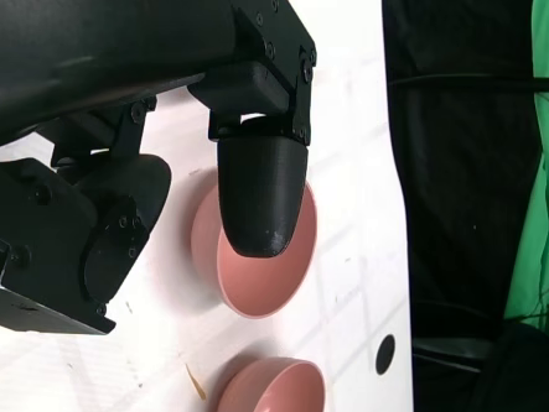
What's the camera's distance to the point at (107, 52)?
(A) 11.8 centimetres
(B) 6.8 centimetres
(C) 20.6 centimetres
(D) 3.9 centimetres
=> (B) 6.8 centimetres
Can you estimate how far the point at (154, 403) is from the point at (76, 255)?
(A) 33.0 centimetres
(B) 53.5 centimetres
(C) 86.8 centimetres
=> (A) 33.0 centimetres
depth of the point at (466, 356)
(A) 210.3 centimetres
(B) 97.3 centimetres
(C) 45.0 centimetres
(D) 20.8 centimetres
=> (B) 97.3 centimetres
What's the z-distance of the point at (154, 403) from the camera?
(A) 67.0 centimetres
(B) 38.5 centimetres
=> (B) 38.5 centimetres
